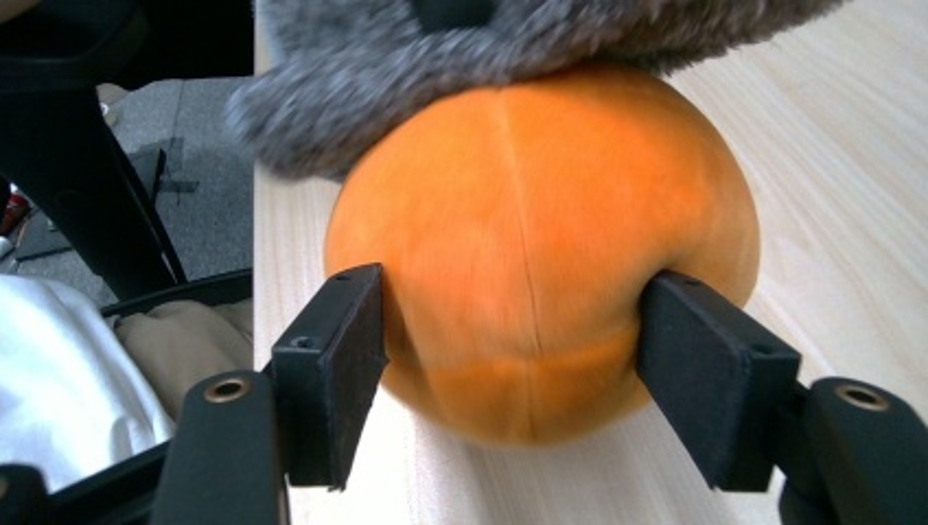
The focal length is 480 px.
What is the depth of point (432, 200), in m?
0.088
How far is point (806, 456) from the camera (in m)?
0.063
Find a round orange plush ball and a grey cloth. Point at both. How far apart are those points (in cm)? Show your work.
Round orange plush ball: at (554, 187), depth ≈ 8.3 cm
Grey cloth: at (366, 71), depth ≈ 11.8 cm
Difference across the image ≈ 5.3 cm
Depth difference = 11.8 − 8.3 = 3.5 cm
Distance = √(difference across the image² + depth difference²) = √(5.3² + 3.5²) = 6.4 cm
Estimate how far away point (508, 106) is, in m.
0.106
